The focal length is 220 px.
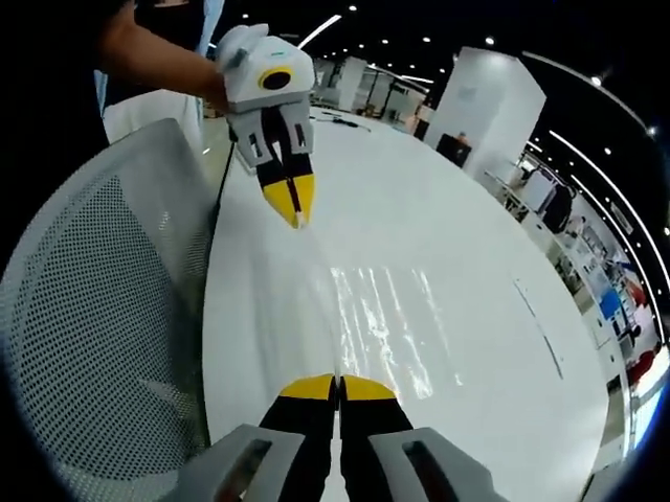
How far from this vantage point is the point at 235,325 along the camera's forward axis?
18.5 centimetres

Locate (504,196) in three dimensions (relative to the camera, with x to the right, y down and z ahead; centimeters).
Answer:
(212.6, -89.4, 210.2)

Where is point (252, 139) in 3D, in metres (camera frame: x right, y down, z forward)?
(-0.077, -0.119, 0.173)

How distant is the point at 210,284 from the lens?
20.5cm

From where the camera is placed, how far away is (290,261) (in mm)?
257

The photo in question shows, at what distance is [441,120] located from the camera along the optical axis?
2.136 meters

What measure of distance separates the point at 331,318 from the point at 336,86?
582.6cm

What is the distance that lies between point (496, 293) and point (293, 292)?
0.366 meters

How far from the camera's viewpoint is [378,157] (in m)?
0.648

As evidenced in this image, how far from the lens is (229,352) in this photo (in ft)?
0.548

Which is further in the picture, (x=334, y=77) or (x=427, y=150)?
(x=334, y=77)

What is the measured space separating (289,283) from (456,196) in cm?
66.4

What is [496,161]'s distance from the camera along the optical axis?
6.141ft

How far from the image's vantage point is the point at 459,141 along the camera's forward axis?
1889 millimetres

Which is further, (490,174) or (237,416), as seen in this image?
(490,174)

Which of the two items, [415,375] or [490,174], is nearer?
[415,375]

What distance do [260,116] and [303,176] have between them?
75mm

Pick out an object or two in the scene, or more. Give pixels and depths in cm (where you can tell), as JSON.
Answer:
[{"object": "bag", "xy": [377, 324], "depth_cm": 23.1}, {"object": "bare forearm", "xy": [156, 63]}]
